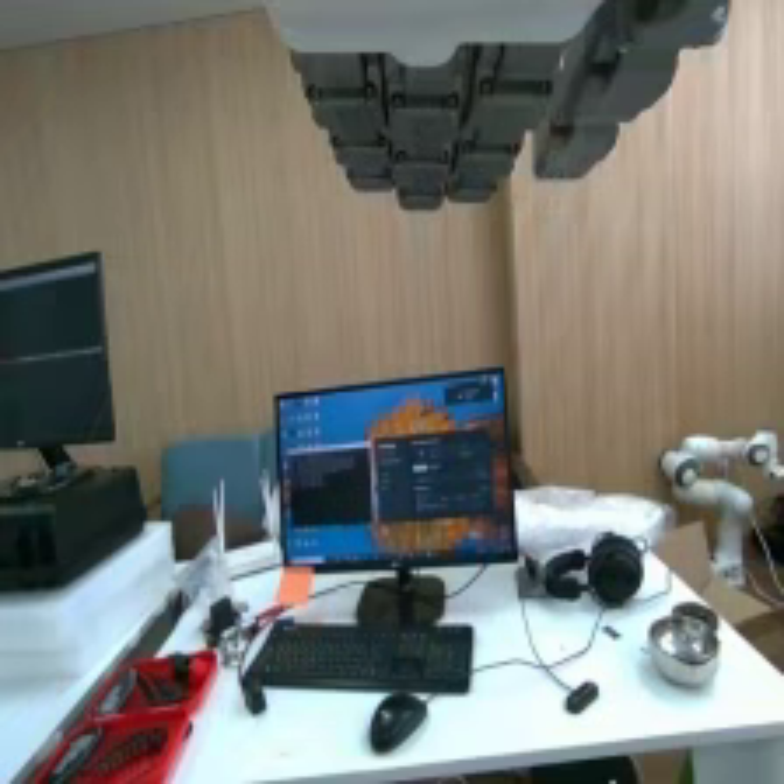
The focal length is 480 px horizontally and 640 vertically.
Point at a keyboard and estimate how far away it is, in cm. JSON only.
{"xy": [428, 659], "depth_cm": 90.3}
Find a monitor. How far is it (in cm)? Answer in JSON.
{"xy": [54, 390], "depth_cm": 110.4}
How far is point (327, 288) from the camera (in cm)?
275.6
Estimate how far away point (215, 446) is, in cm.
255.6
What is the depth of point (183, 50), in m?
2.681
